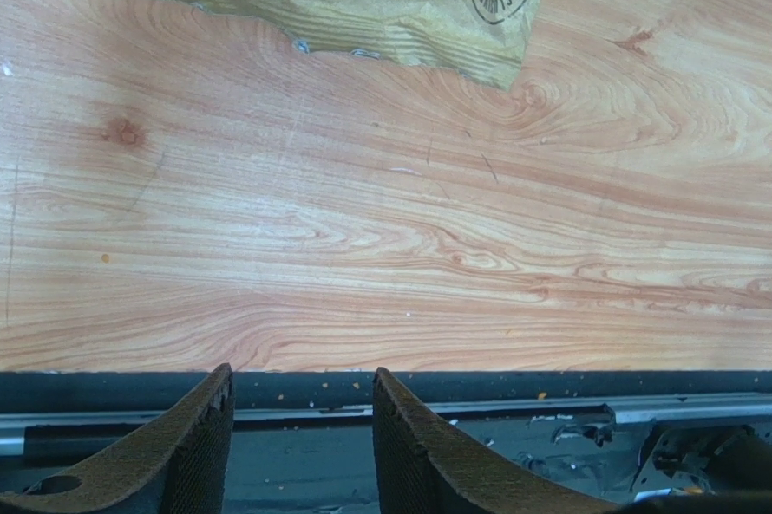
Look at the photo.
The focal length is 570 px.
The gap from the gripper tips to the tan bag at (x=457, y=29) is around 0.165 meters.
